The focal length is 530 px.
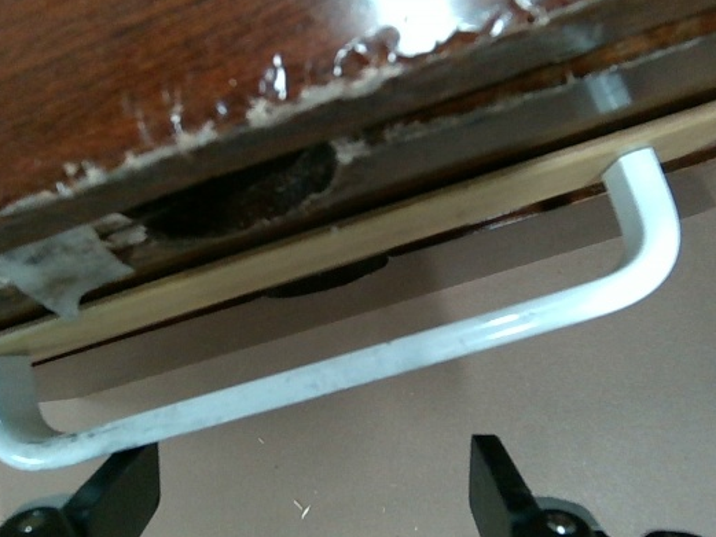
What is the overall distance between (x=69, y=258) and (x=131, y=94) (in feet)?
0.12

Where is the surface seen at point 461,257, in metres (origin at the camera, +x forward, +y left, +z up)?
(0.199, -0.038, 0.004)

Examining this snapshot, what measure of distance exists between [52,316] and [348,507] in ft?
0.61

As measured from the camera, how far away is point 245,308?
0.616 ft

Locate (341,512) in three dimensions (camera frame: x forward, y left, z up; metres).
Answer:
(0.258, 0.008, -0.118)

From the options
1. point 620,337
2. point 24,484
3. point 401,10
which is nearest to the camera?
point 401,10

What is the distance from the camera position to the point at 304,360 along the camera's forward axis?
0.28 meters

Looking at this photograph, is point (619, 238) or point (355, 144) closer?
point (355, 144)

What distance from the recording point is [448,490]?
0.827ft

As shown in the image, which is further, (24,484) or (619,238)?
(24,484)

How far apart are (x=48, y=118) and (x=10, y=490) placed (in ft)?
0.98

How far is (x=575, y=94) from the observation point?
83mm

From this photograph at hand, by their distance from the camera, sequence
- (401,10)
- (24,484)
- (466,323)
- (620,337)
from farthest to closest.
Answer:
(24,484)
(620,337)
(466,323)
(401,10)

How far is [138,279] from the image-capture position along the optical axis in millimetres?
113

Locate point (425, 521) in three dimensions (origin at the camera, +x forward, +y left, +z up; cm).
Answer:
(25.1, -3.2, -11.9)

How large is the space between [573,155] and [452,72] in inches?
1.92

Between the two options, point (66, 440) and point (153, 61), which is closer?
point (153, 61)

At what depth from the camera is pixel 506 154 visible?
102mm

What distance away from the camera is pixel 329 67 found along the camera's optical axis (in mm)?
67

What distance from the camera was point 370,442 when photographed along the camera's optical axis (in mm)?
262

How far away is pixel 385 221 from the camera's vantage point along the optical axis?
0.12 meters

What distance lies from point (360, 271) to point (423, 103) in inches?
4.14

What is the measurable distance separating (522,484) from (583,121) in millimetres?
81
